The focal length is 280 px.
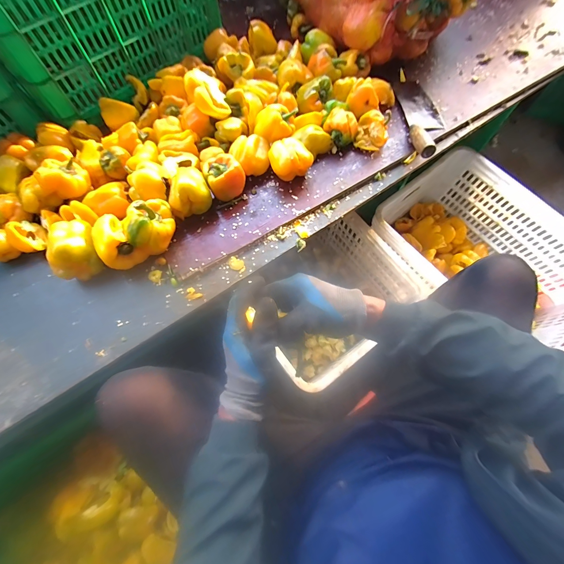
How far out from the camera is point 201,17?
0.646m

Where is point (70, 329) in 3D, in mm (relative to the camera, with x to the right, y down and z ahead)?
(-368, 83, 486)

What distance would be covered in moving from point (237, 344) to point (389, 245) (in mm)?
490

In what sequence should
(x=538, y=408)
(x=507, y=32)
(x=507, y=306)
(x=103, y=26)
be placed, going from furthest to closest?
(x=507, y=32) → (x=103, y=26) → (x=507, y=306) → (x=538, y=408)

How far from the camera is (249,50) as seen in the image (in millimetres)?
690

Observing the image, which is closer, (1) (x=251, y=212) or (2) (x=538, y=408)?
(2) (x=538, y=408)

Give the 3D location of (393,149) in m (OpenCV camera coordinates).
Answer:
(0.246, -0.291, 0.616)

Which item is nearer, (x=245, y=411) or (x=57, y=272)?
(x=245, y=411)

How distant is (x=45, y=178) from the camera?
0.499 meters

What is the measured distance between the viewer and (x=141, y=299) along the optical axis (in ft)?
1.673

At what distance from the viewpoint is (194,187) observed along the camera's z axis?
0.511m

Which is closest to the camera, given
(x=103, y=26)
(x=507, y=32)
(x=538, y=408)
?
(x=538, y=408)

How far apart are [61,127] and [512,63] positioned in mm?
1053

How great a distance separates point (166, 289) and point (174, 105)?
1.352 ft

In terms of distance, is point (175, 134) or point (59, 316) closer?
point (59, 316)

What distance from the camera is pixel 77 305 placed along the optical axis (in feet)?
1.654

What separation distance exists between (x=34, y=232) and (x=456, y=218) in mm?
1080

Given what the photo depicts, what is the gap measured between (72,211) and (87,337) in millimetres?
239

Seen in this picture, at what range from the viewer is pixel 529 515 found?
217mm

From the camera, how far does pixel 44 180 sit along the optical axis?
1.656 ft

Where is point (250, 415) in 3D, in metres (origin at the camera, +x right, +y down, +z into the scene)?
(-0.039, 0.164, 0.344)

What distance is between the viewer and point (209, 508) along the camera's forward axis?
295 mm

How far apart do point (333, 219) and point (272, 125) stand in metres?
0.224
